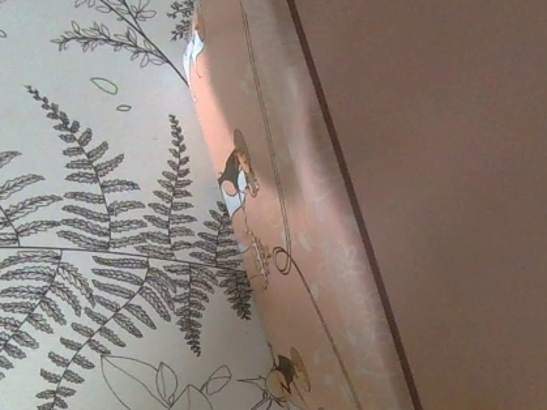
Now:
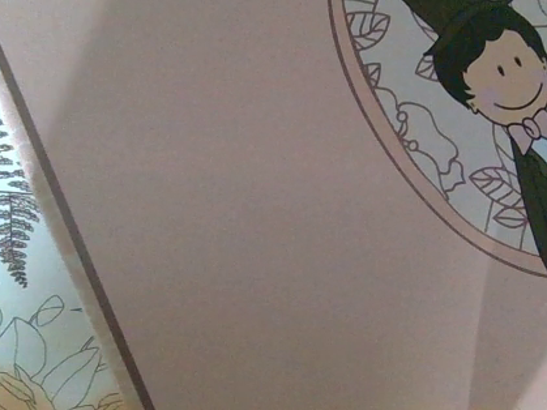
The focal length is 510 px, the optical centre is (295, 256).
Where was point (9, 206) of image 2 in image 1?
[189, 276]
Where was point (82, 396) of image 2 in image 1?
out of view
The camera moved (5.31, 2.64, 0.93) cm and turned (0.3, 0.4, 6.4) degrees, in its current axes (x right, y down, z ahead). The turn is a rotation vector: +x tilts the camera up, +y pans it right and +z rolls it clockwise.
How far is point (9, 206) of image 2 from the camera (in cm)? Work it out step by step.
In image 1: (189, 276)
Lens distortion: small
With the camera's turn undone = (189, 276) rotated by (-0.3, -0.4, -6.4) degrees = (188, 291)
Disparity in x = 188 - 9 = 179 px
Pixels from centre = 188 - 295 = -107 px
Depth = (focal length * move right - pixels from centre * move ahead) / disparity = (510 * 5.31 - (-107) * 0.93) / 179 = (2708.1 - (-99.51)) / 179 = 2807.61 / 179 = 15.7 cm
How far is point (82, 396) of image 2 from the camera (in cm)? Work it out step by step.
In image 1: out of view, so can't triangulate
Depth by eye ≈ 15.1 cm
